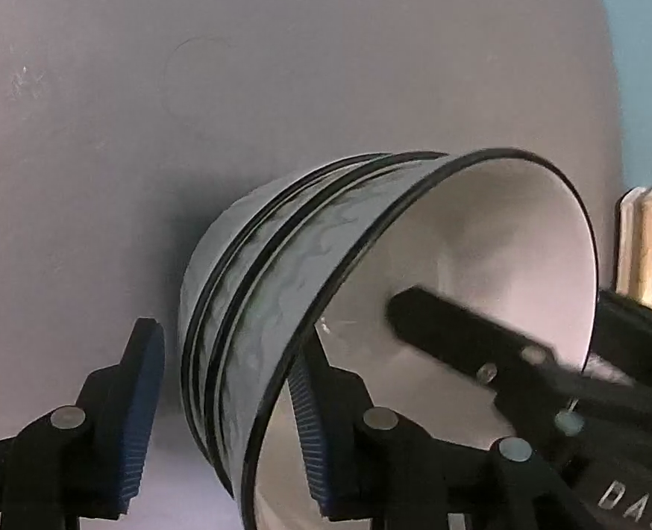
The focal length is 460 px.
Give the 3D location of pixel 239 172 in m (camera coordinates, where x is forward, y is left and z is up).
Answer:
(0.156, 0.030, 0.033)

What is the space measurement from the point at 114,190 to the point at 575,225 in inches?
5.42

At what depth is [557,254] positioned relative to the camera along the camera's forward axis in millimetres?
115

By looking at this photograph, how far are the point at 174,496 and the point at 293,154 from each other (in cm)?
15.2

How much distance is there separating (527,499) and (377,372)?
0.333ft

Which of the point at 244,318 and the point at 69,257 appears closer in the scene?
the point at 244,318

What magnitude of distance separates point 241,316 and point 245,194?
0.244 feet

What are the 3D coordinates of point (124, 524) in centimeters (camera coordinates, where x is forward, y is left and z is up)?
(16.5, 8.0, -11.9)

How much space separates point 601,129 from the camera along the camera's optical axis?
0.300m

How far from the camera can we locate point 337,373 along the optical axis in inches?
3.95

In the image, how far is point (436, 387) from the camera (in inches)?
6.19

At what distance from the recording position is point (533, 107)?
241mm

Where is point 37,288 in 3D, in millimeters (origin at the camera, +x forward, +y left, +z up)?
(127, 93, -10)

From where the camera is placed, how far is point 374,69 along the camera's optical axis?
17.7 cm

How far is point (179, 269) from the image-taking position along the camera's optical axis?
0.152m

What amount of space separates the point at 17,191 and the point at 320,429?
11.4 centimetres

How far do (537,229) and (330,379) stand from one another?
0.216ft

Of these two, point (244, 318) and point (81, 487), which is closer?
point (81, 487)

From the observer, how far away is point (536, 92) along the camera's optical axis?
24.2 cm

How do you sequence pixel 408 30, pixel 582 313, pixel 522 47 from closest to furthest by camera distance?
pixel 582 313 → pixel 408 30 → pixel 522 47

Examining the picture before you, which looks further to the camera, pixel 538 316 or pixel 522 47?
pixel 522 47

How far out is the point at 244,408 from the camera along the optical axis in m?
0.083

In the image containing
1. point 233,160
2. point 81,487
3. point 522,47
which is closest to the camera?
point 81,487
